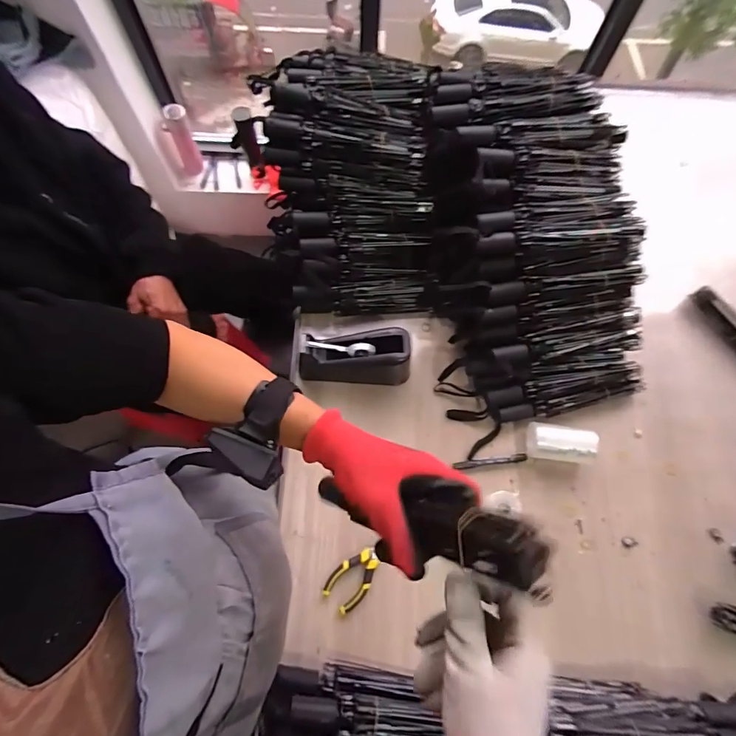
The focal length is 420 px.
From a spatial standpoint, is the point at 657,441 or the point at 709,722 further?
the point at 657,441

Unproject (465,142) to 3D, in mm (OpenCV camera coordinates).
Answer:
(149, -346, 645)

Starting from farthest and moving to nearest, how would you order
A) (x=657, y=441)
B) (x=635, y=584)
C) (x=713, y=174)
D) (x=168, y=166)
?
(x=168, y=166) > (x=713, y=174) > (x=657, y=441) > (x=635, y=584)

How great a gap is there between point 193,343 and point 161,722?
26.8 centimetres

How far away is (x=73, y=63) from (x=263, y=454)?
1.298 m

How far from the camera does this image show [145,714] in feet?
0.657

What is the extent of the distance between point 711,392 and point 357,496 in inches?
33.05

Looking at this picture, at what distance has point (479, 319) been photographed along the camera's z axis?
0.676 meters

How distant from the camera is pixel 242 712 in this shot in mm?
375

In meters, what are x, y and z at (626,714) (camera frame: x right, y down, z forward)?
(0.343, 0.460, 0.558)

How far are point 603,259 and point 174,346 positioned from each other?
65.5 cm

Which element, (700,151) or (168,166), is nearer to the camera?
(700,151)

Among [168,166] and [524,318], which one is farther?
[168,166]

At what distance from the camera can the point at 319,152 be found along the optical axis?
712 millimetres

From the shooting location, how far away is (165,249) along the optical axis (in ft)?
2.561

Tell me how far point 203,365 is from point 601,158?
0.713 meters

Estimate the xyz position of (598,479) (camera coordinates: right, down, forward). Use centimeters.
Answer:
(42.5, 20.4, 77.2)

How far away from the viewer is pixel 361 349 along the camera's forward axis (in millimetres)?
714

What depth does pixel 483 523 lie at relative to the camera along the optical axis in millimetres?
252

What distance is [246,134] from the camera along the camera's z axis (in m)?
1.324

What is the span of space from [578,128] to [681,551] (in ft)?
2.344

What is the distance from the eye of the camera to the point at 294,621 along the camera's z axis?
2.076 ft

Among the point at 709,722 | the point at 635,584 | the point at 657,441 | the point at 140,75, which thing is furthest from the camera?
the point at 140,75
